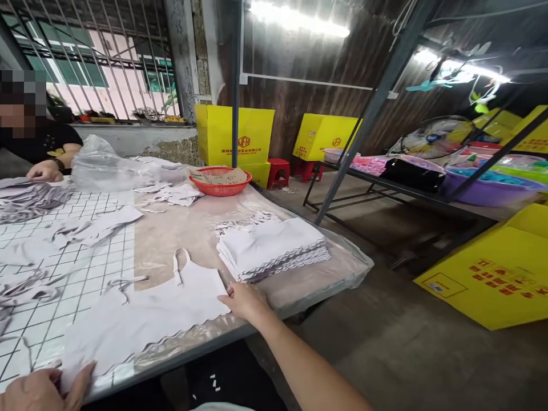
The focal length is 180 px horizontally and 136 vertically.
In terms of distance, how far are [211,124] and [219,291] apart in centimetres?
172.8

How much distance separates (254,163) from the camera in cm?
198.5

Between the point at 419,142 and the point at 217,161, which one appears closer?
the point at 217,161

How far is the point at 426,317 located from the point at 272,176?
2030 millimetres

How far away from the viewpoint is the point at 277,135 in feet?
7.785

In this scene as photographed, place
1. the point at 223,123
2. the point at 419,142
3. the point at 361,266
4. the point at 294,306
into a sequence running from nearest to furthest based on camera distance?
the point at 294,306 < the point at 361,266 < the point at 223,123 < the point at 419,142

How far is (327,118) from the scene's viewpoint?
227.7 cm

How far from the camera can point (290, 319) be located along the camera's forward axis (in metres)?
0.964

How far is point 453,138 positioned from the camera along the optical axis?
6.249 ft

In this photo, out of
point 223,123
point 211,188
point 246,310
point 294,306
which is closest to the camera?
point 246,310

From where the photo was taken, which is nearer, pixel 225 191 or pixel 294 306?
pixel 294 306

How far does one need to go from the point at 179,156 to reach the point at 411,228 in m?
2.663

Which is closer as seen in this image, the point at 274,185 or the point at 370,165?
the point at 370,165

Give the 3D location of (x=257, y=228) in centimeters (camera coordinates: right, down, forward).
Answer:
(-5.2, 9.4, 55.6)

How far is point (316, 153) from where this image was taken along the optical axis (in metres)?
2.446

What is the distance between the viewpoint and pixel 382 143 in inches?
153.55

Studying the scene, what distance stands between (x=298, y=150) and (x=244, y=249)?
7.889 feet

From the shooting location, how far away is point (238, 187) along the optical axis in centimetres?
88.8

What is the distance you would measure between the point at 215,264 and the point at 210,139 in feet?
5.287

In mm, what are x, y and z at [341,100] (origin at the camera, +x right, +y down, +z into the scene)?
(871, -1848, 2564)

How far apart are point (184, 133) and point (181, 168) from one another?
1.195 m

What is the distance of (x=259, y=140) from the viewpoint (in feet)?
6.084

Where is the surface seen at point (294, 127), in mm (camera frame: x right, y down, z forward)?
(249, -1349, 2433)
